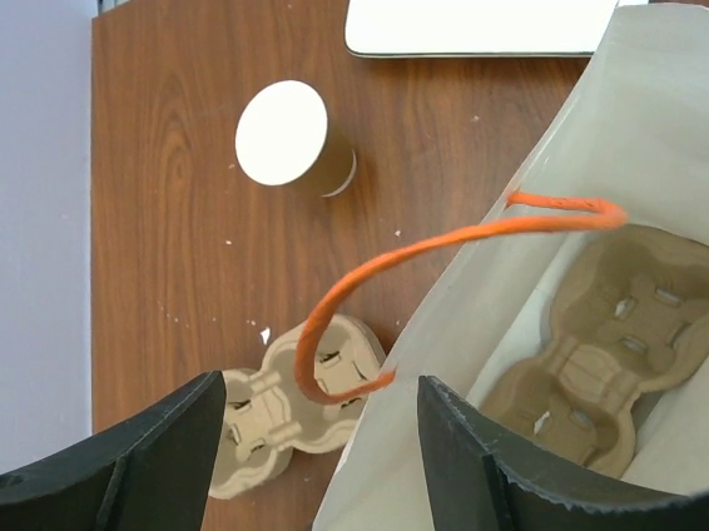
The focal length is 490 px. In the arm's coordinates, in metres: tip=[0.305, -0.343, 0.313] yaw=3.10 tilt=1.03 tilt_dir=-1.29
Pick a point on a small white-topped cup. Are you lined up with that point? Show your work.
Small white-topped cup: at (289, 144)
Where the gripper would land if lowered vertically: (495, 368)
Error right in the image ≈ -0.142 m
Error up in the image ≈ 0.182 m
Image right, in the arm's axes = (cos(yaw), sin(yaw)) = (cos(3.10), sin(3.10)) = (-0.999, 0.042)
Image up, in the arm's axes = (-sin(yaw), cos(yaw)) = (-0.042, -0.999)
Move = error right · image right + error up · image up = -0.142 · (-0.999, 0.042) + 0.182 · (-0.042, -0.999) = (0.134, -0.188) m
Target = tip + move = (0.305, -0.343) + (0.134, -0.188) = (0.439, -0.531) m
Distance to move = √(0.134² + (-0.188)²) = 0.231 m
Lined up (within 0.02 m)? 0.231 ≥ 0.02, so no
